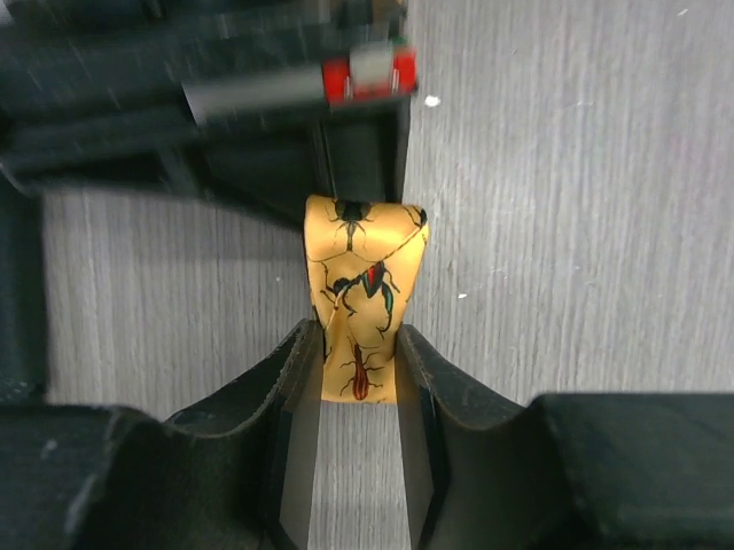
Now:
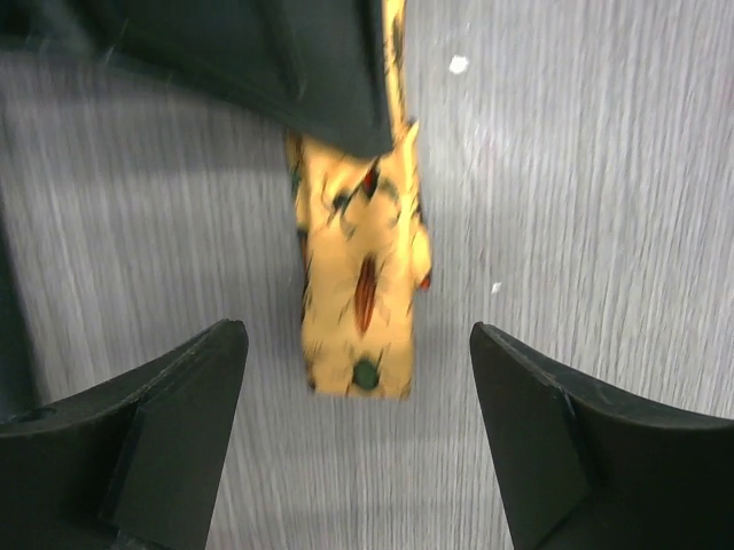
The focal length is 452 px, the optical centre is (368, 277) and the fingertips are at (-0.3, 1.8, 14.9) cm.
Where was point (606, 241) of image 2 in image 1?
[562, 259]
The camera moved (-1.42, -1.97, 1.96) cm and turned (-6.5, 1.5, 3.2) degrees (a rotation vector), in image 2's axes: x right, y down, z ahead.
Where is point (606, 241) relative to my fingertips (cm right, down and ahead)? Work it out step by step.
Match in image 1: (562, 259)
Lens distortion: small
With the camera's turn undone = (562, 259) rotated by (6.5, -1.5, -3.2) degrees = (548, 197)
Disparity in x = 548 - 606 = -58 px
Pixels from centre = 548 - 368 = 180 px
Depth = (focal length · move right - pixels from centre · move ahead) / disparity = (452 · (-1.42) - 180 · 1.96) / (-58) = (-641.84 - 352.8) / (-58) = -994.64 / (-58) = 17.1 cm
Right of the camera = (x - centre x) · depth / focal length = (606 - 368) · 17.1 / 452 = 9.0 cm
Down from the camera = (y - centre y) · depth / focal length = (241 - 277) · 17.1 / 452 = -1.4 cm
From the fingertips = (right, down, depth) - fingertips = (9.0, -1.4, 17.1) - (-0.3, 1.8, 14.9) = (9.3, -3.2, 2.2) cm
Would closing now pinch that exact spot? no
